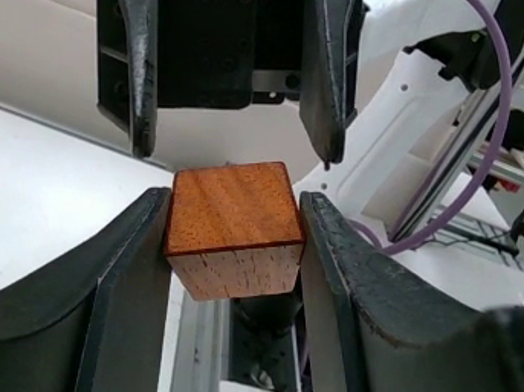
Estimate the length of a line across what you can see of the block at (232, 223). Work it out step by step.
Real size: about 3.2 cm
Opposite edges: (229, 167), (238, 296)
Apparent size = sqrt((238 - 229)^2 + (296 - 167)^2) = 129 px
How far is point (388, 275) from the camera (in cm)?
9.2
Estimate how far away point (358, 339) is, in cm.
7.6
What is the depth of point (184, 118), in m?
0.874
